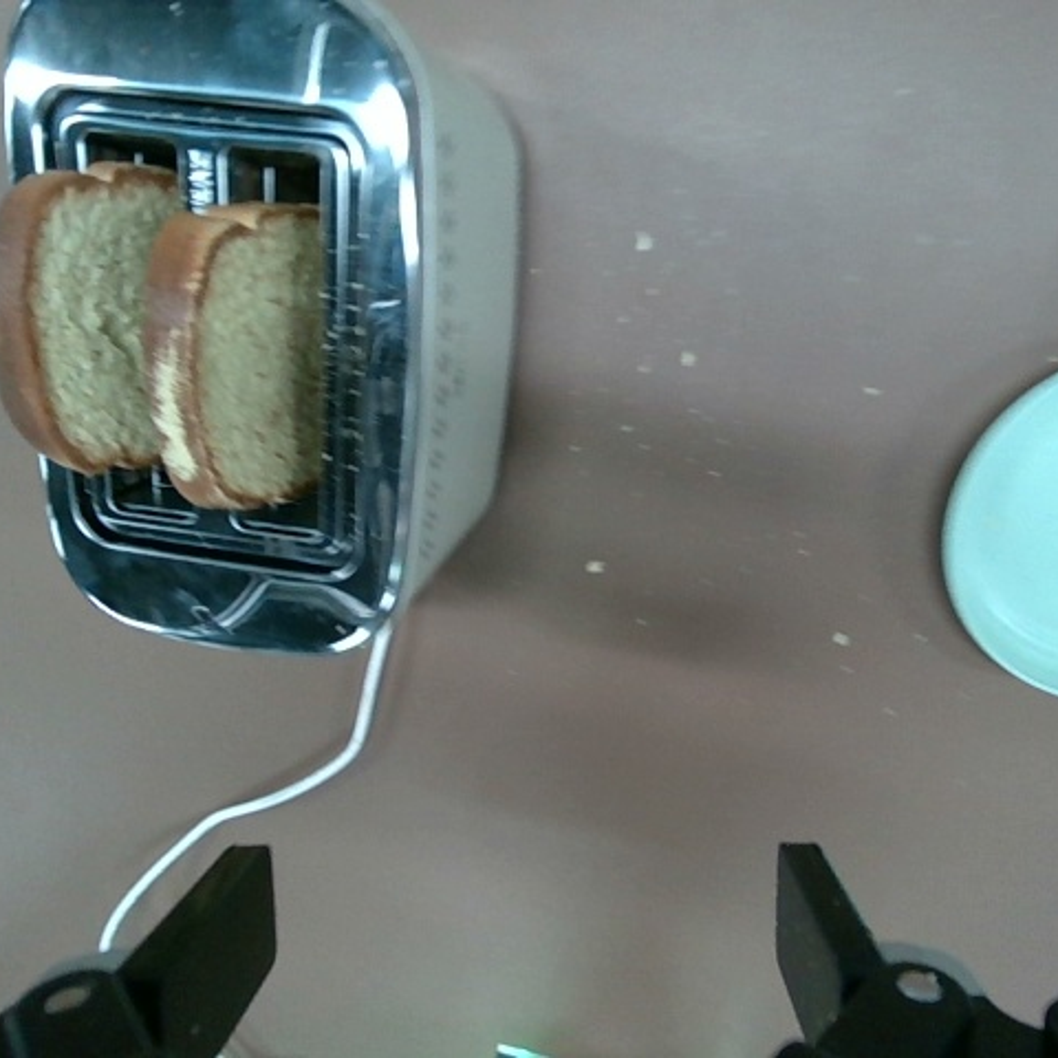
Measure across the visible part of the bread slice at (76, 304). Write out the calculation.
Real size ≈ 9.9 cm
Edges: (61, 463), (89, 167)
Size in the image = √((89 − 61)² + (463 − 167)²) = 297 px
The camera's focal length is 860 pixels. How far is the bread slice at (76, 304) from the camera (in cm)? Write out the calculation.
Depth = focal length × real size ÷ size in the image = 860 × 9.9 ÷ 297 = 28.7 cm
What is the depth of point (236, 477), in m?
0.295
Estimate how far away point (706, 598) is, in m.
0.506
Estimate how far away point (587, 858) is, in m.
0.577
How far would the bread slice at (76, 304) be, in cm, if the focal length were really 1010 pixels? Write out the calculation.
Depth = focal length × real size ÷ size in the image = 1010 × 9.9 ÷ 297 = 33.7 cm
